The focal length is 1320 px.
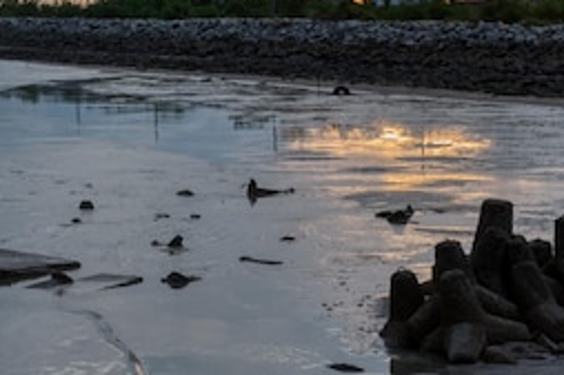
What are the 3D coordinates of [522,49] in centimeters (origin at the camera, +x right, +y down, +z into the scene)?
(1017, -586, 5681)

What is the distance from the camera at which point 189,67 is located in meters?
60.5

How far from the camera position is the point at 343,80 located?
48441 mm

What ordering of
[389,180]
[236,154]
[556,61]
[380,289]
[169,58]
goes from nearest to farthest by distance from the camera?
[380,289] < [389,180] < [236,154] < [556,61] < [169,58]

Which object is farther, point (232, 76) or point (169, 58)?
point (169, 58)

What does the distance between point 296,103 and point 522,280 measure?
1083 inches

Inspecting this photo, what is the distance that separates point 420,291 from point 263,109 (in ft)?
82.0

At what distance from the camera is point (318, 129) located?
96.4ft

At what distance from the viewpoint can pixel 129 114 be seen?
3431 cm

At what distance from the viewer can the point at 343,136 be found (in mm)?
27692

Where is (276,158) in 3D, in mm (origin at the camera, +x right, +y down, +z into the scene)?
(-103, -515, 23564)

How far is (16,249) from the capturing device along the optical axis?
14901mm

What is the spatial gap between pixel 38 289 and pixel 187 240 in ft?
9.16

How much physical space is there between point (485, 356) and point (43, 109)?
27.8 metres

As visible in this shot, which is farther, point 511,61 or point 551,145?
point 511,61

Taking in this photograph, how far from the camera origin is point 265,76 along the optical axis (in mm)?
52879

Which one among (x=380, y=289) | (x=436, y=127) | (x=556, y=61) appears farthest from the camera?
(x=556, y=61)

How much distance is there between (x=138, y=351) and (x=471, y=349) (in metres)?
2.62

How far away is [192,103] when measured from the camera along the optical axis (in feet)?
126

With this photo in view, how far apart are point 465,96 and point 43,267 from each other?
27922mm

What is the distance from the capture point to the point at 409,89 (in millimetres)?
42927

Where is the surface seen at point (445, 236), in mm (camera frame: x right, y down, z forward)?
(1839, 544, 15289)

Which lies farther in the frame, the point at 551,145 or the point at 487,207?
the point at 551,145
